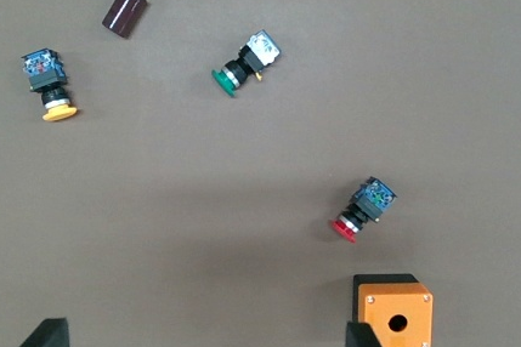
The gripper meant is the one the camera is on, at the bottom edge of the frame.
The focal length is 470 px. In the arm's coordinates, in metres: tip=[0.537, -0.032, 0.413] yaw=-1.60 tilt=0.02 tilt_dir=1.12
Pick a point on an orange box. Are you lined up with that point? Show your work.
Orange box: at (394, 303)
Spot straight below the gripper: (237, 173)
Error right in the picture: about 0.178 m
Error up in the picture: about -0.146 m
Picture right, in the arm's axes = (cos(yaw), sin(yaw)) = (cos(-1.60), sin(-1.60)) = (-0.029, -1.000)
Picture up, in the arm's axes = (-sin(yaw), cos(yaw)) = (1.000, -0.029)
Move = error right * picture right + error up * picture up = 0.178 * (-0.029, -1.000) + (-0.146) * (1.000, -0.029) = (-0.151, -0.174) m
Goal = tip + move = (0.537, -0.032) + (-0.151, -0.174) = (0.386, -0.206) m
Distance to move = sqrt((-0.151)^2 + (-0.174)^2) = 0.230 m
Lined up (within 0.02 m)? 0.230 >= 0.02, so no
